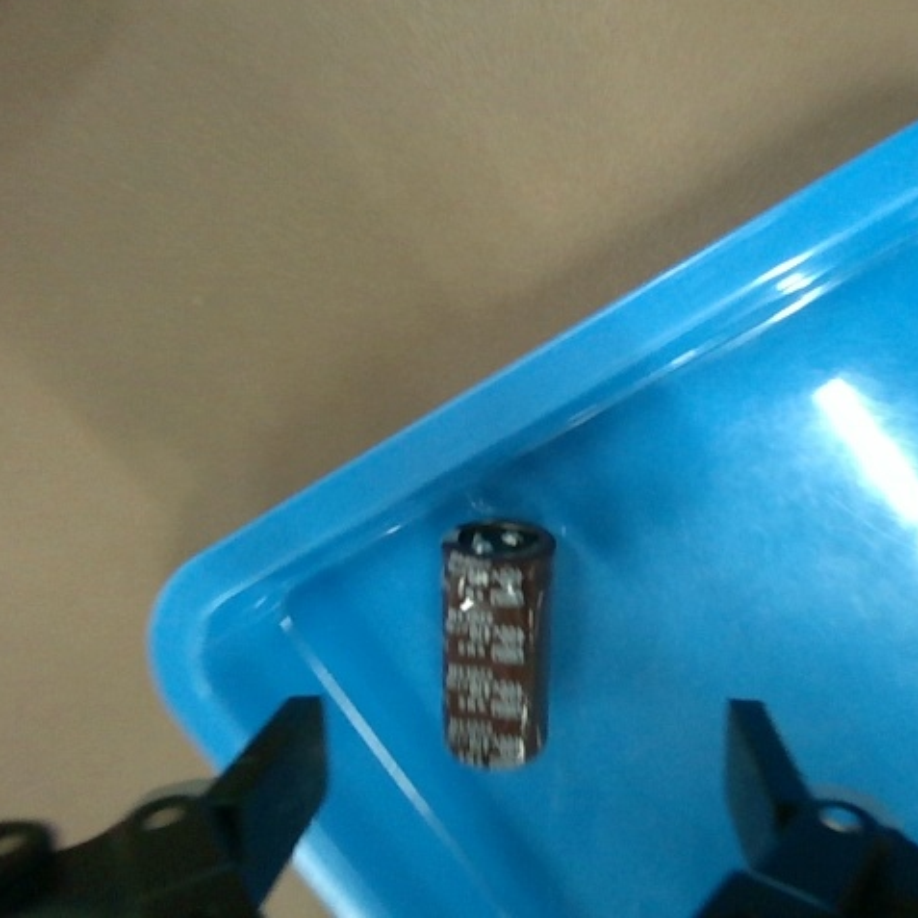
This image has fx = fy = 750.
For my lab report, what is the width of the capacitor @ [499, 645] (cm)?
2.6

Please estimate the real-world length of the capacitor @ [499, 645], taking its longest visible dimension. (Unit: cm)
6.8

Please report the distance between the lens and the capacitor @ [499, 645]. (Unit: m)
0.190

